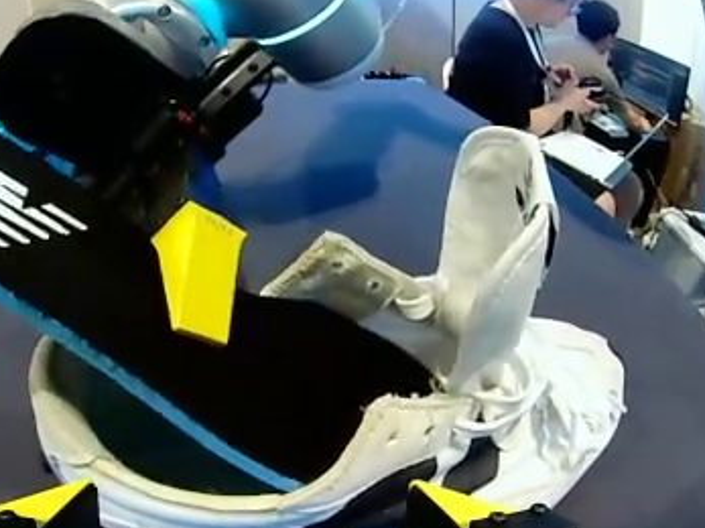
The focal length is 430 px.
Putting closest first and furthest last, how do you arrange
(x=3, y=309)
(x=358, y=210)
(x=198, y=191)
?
(x=198, y=191)
(x=3, y=309)
(x=358, y=210)

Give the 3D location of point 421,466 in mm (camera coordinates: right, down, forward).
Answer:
(25, 65, 130)

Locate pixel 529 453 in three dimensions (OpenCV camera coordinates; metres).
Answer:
(0.079, 0.075, 0.160)

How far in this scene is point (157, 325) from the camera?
105mm

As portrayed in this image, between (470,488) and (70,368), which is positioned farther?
(470,488)

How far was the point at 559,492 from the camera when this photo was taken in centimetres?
16.7

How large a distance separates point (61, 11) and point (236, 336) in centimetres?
14.4

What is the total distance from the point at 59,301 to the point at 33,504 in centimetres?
5.0

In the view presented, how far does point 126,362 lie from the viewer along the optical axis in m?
0.091

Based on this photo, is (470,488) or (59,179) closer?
(59,179)

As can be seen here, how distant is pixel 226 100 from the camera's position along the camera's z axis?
6.29 inches

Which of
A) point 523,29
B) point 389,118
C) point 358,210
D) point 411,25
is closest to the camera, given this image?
point 358,210

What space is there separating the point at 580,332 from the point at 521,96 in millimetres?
1193

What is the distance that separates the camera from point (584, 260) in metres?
0.385

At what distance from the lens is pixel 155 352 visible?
0.100 metres

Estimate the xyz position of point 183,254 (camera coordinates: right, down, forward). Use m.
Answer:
(-0.048, -0.003, 0.117)

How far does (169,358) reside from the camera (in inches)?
4.04

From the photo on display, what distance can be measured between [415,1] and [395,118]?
1599mm

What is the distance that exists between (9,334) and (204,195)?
0.261 m

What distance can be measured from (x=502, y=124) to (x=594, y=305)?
104.3 centimetres

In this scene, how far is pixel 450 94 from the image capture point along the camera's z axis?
1345 millimetres

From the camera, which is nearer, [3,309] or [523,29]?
[3,309]

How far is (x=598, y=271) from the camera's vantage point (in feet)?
1.223
